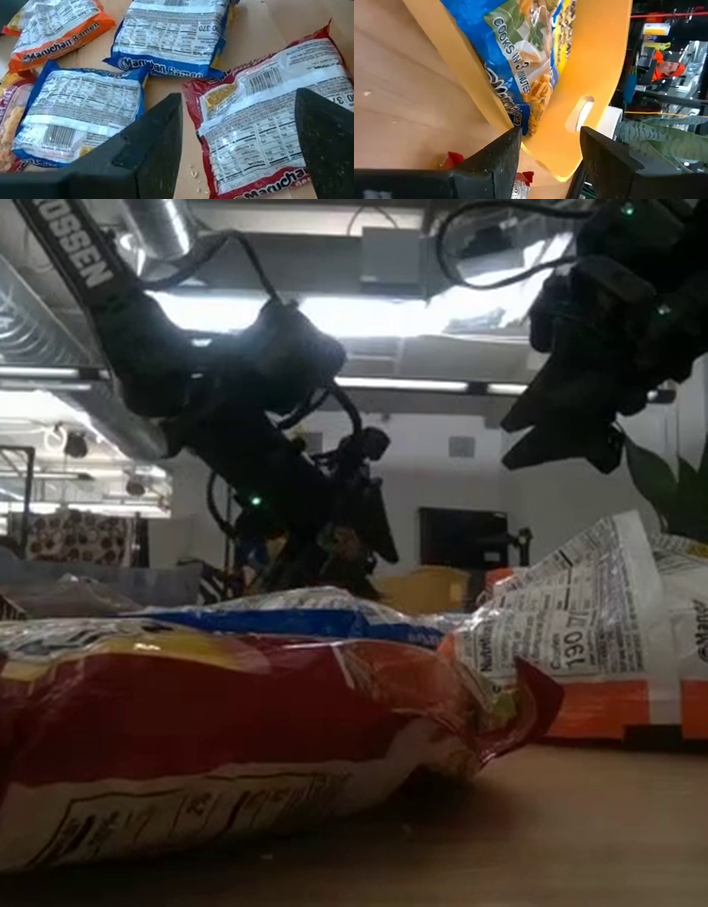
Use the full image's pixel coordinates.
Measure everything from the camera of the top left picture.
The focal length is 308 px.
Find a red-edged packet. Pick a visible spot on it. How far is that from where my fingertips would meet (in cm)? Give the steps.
Where the fingertips would meet: pixel (235, 109), depth ≈ 10.9 cm
Red-edged packet: pixel (277, 109), depth ≈ 23.0 cm
Forward = object depth - fingertip depth = 23.0 - 10.9 = 12.1 cm
Right of the fingertips ≈ 4.3 cm
Down from the fingertips ≈ 2.1 cm
Total distance = √(forward² + right² + down²) = √(12.1² + 4.3² + 2.1²) = 13.0 cm
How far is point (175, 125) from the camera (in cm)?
9.0
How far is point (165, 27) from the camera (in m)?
0.316
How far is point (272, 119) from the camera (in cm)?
22.8
